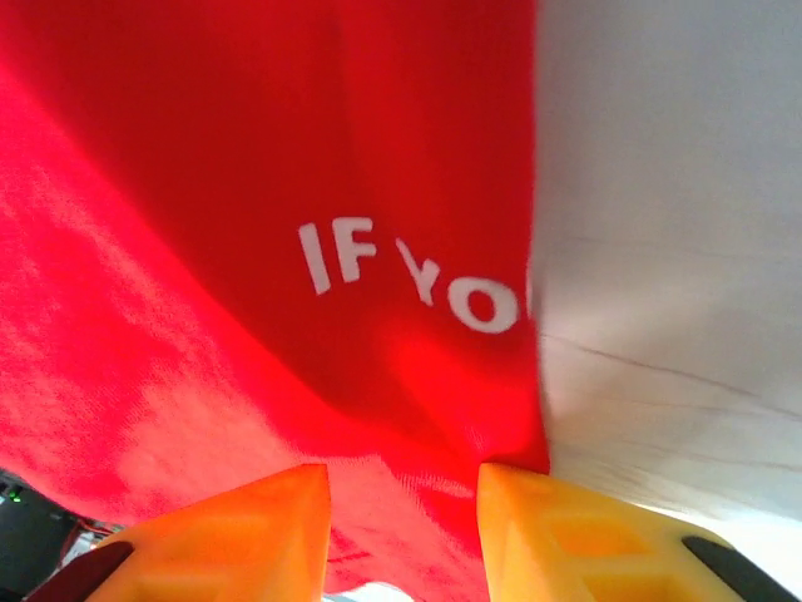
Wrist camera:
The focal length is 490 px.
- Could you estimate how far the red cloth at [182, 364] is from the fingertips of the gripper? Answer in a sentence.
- The Euclidean distance from the gripper fingertips to the red cloth at [182, 364] is 5.5 centimetres.
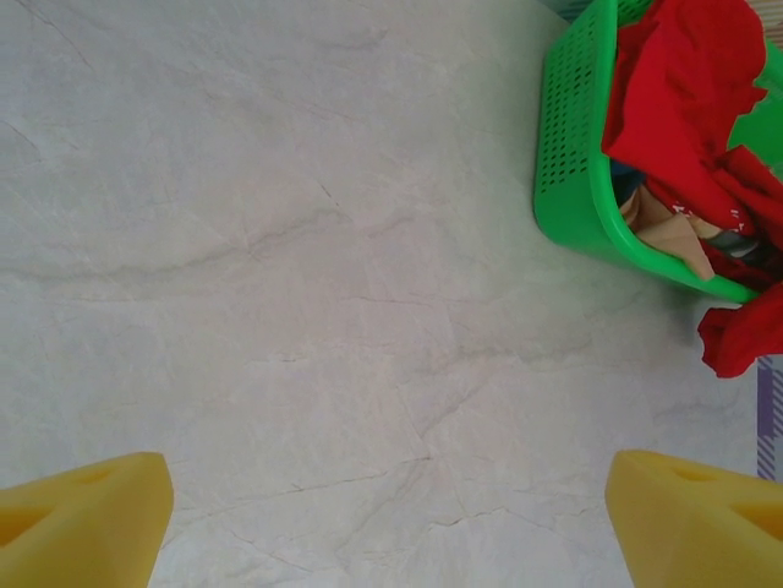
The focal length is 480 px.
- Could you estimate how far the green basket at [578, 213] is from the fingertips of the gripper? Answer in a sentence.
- The Euclidean distance from the gripper fingertips to the green basket at [578, 213] is 32.3 centimetres.
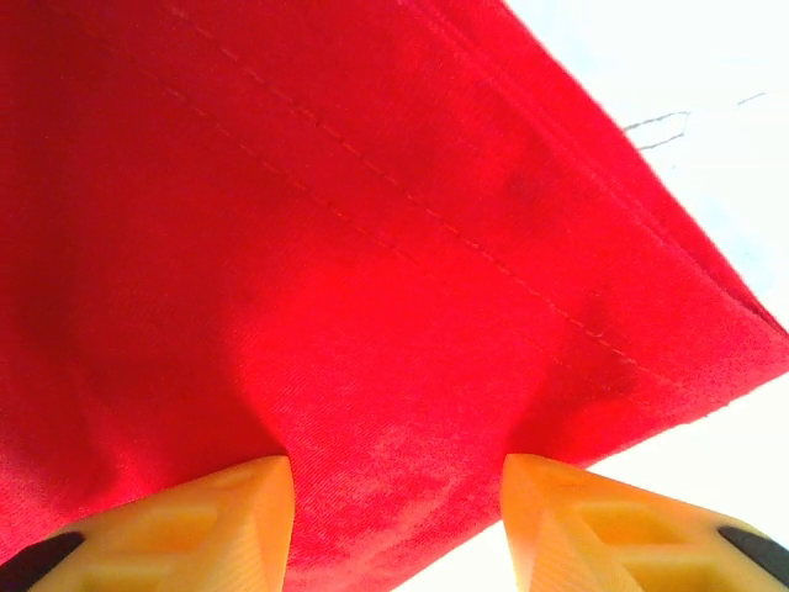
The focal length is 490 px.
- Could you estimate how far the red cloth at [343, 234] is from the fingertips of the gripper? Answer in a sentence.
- The Euclidean distance from the gripper fingertips to the red cloth at [343, 234] is 5.2 centimetres.
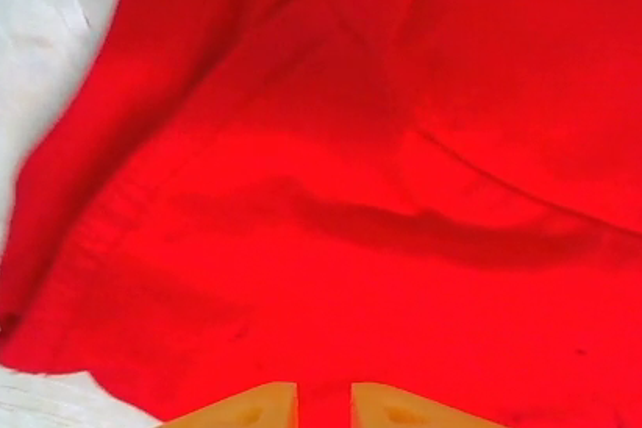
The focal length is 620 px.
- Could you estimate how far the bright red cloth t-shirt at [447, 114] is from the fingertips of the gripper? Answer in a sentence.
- The Euclidean distance from the gripper fingertips to the bright red cloth t-shirt at [447, 114] is 7.6 centimetres.
